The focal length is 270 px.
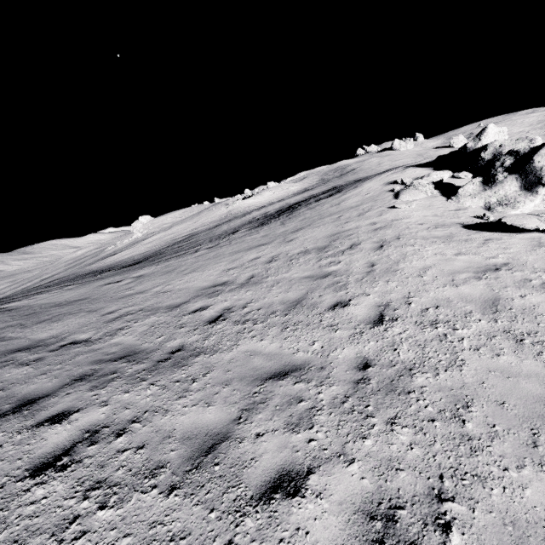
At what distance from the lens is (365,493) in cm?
276

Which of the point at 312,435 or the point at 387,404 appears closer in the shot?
the point at 312,435

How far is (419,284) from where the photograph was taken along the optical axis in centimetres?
651

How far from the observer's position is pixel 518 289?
5.75 metres

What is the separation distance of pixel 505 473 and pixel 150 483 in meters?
3.87

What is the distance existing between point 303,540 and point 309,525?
0.13m

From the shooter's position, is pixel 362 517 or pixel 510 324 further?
pixel 510 324

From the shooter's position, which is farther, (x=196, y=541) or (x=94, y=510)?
(x=94, y=510)

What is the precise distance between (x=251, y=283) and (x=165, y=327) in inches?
119

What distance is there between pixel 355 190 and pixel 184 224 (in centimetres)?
3510

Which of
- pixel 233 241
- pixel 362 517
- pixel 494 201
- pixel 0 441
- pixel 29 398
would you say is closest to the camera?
pixel 362 517

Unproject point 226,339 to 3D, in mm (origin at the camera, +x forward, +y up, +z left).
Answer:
(6316, -1549, 1056)

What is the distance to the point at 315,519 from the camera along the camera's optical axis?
103 inches

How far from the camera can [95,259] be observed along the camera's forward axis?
5016 centimetres

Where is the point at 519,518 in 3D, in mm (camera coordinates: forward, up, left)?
(2396, -2161, -2168)

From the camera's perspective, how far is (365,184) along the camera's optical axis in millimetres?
19891

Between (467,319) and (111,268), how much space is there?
29.1 metres

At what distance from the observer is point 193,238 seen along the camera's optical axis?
30969mm

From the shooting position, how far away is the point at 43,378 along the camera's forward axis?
6.11 meters

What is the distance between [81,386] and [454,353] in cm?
699

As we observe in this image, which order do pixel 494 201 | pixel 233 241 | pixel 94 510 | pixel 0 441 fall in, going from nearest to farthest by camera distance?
1. pixel 94 510
2. pixel 0 441
3. pixel 494 201
4. pixel 233 241

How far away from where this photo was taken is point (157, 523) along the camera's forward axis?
282 cm

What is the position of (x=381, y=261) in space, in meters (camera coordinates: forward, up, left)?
(8.15, 0.32, -3.25)
